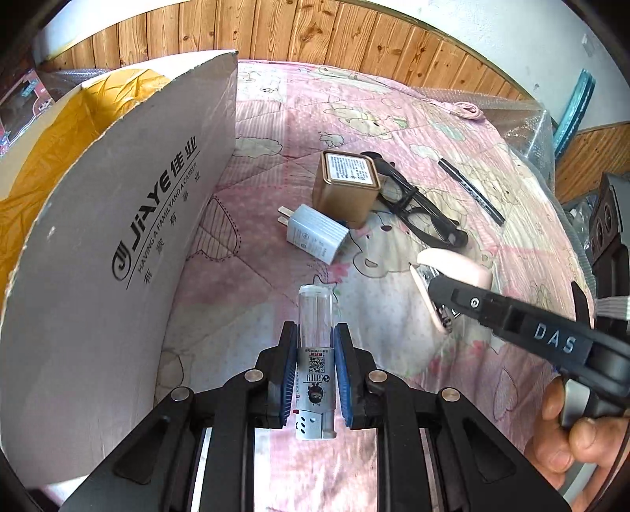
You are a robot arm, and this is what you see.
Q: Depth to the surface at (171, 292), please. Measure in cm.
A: 14.5 cm
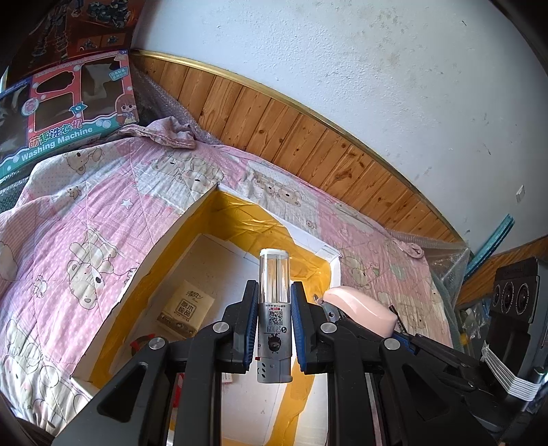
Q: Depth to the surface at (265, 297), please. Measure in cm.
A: 11.4 cm
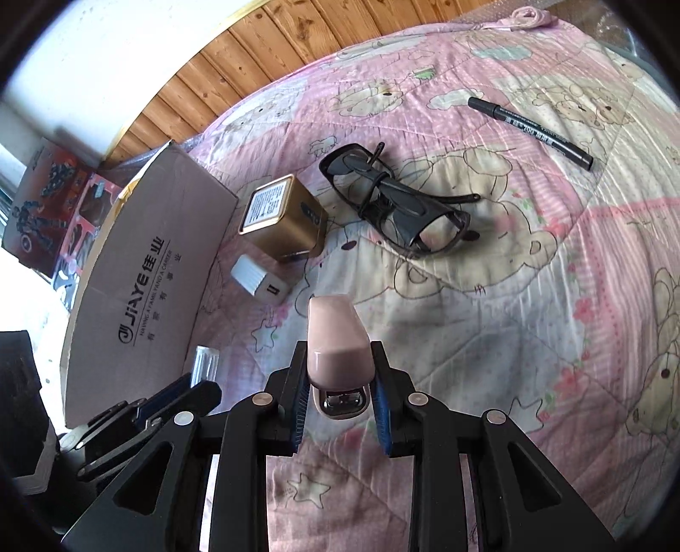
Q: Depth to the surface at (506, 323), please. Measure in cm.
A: 12.1 cm
